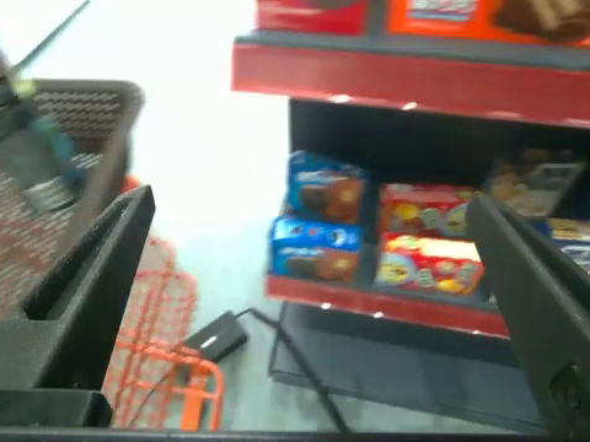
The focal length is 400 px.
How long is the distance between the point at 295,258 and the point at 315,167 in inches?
5.71

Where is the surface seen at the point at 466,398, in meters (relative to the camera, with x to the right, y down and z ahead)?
(0.369, 0.382, 0.876)

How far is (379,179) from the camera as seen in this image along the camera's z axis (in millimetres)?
690

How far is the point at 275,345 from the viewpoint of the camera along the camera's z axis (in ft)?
3.07

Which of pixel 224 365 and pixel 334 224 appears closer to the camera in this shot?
pixel 334 224

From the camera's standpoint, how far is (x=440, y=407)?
867mm

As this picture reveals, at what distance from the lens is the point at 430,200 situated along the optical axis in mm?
617

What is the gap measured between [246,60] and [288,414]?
77.4cm

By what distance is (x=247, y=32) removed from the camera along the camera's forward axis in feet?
1.12

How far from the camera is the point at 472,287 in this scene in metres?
0.62

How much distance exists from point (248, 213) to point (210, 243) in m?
0.15

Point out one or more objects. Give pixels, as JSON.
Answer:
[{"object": "blue packs", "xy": [314, 227]}]

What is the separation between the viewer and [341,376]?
89.9 cm

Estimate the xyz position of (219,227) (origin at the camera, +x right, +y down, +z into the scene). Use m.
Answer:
(-0.219, 0.020, 1.180)

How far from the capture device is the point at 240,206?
122.3cm

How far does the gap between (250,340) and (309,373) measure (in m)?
0.18

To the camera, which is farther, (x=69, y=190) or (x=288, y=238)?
(x=288, y=238)
